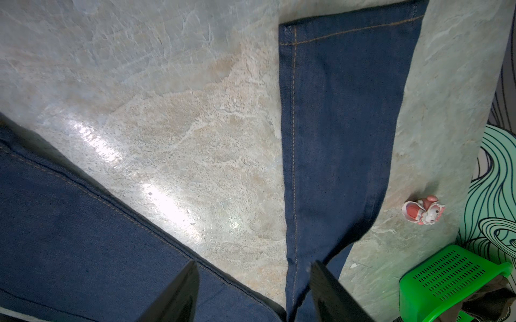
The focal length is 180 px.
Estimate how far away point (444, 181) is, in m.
0.360
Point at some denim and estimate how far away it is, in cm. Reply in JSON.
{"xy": [346, 54], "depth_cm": 18.8}
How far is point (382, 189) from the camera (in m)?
0.304
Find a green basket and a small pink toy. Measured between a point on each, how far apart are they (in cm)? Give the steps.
Green basket: pixel (455, 272), depth ≈ 46.1 cm
Small pink toy: pixel (423, 212), depth ≈ 32.4 cm
Gap in the image plane ≈ 27.5 cm
Depth gap = 46.1 - 32.4 = 13.7 cm
Straight-line distance = √(gap in the image plane² + depth gap²) = √(27.5² + 13.7²) = 30.7 cm
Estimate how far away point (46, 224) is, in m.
0.173
